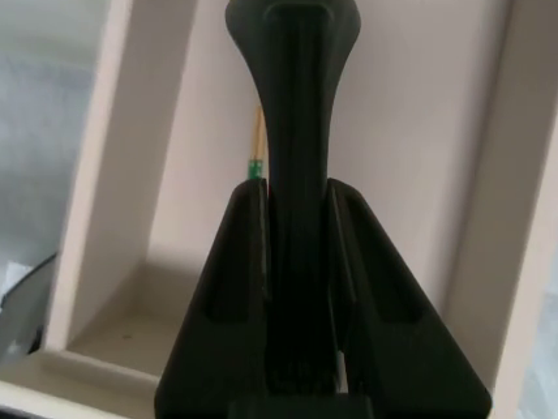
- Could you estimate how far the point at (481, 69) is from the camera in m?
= 0.447
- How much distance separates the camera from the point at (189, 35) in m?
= 0.437
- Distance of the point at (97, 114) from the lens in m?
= 0.319
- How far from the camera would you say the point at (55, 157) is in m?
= 0.864
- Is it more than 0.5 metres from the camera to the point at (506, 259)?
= nope
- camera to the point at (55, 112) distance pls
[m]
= 0.863
